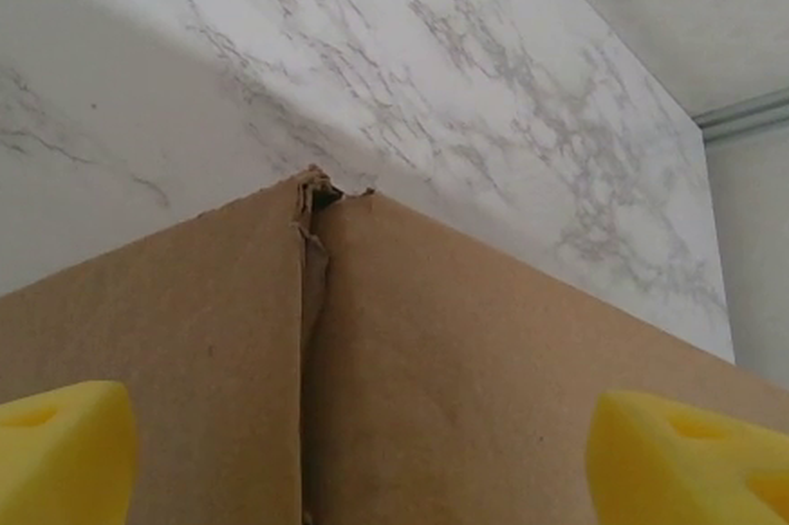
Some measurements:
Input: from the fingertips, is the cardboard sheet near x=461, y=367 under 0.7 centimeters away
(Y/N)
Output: N.
